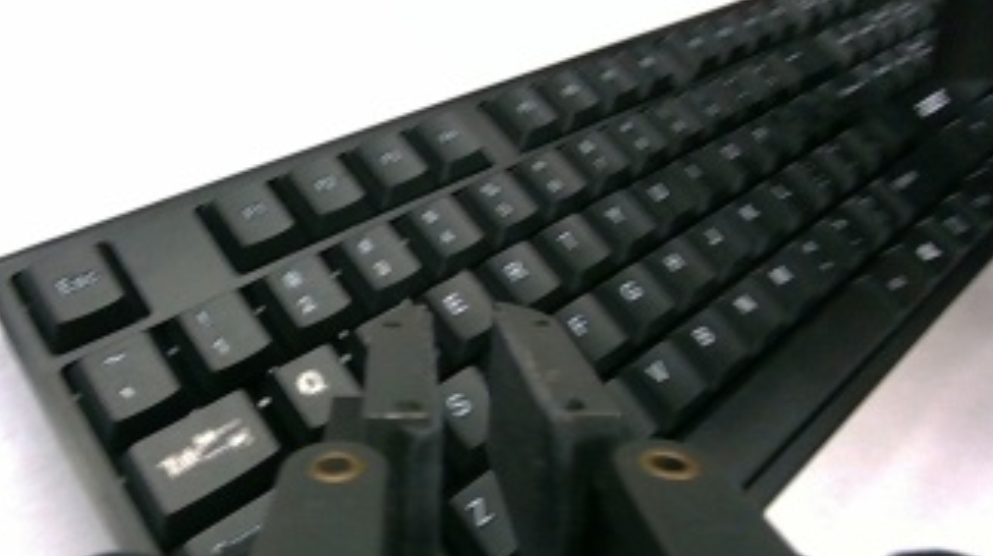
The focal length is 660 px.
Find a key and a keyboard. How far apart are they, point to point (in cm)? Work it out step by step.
Key: at (203, 465), depth ≈ 11.3 cm
Keyboard: at (728, 190), depth ≈ 19.1 cm
Difference in the image plane ≈ 14.2 cm
Depth difference = 19.1 - 11.3 = 7.8 cm
Distance = √(difference in the image plane² + depth difference²) = √(14.2² + 7.8²) = 16.2 cm
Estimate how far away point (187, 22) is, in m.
0.199
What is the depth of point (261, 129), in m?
0.184
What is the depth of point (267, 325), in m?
0.135
